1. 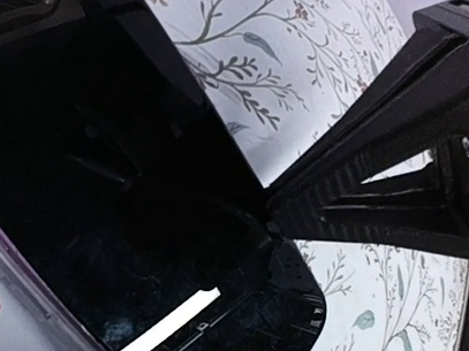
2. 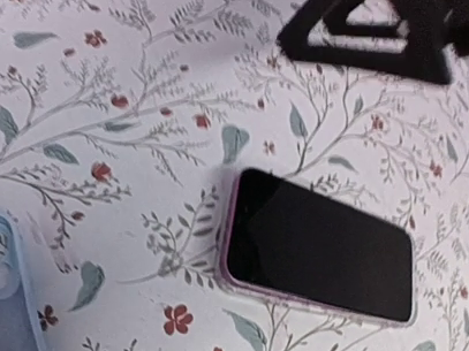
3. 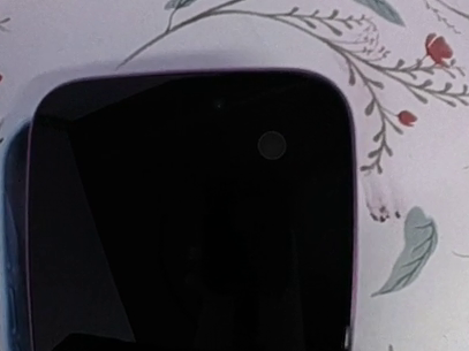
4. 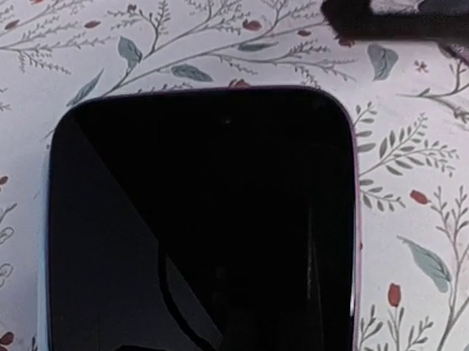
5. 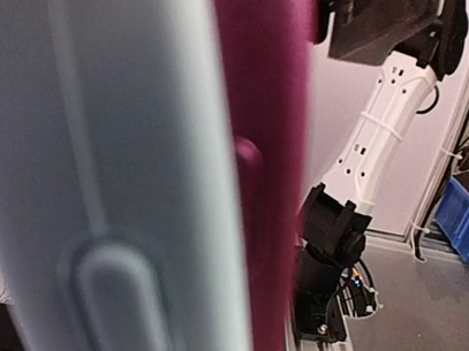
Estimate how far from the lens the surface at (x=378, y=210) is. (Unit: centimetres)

72.5 centimetres

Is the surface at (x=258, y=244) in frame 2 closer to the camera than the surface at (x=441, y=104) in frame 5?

Yes

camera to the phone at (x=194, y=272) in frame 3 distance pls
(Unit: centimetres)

9.2 centimetres

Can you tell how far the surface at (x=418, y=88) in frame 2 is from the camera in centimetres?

39.7 centimetres

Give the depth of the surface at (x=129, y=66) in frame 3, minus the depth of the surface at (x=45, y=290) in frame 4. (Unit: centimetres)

2.3 centimetres

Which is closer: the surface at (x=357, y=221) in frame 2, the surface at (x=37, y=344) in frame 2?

The surface at (x=37, y=344) in frame 2

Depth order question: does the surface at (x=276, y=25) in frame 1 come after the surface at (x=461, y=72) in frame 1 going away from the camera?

Yes

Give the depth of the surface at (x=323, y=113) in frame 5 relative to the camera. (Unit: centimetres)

66.4 centimetres

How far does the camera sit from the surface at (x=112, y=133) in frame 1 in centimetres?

9.6 centimetres

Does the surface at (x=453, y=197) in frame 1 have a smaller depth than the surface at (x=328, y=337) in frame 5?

Yes

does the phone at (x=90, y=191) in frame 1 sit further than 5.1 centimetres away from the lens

Yes

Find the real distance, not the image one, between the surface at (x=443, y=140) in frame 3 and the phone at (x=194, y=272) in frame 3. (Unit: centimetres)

8.4 centimetres

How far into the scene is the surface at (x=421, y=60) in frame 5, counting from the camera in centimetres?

41.2 centimetres

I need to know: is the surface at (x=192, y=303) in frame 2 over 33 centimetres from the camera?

No

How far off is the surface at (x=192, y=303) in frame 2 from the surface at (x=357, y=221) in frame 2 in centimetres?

12.4 centimetres

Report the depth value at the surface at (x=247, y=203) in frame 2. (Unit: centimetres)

22.4 centimetres

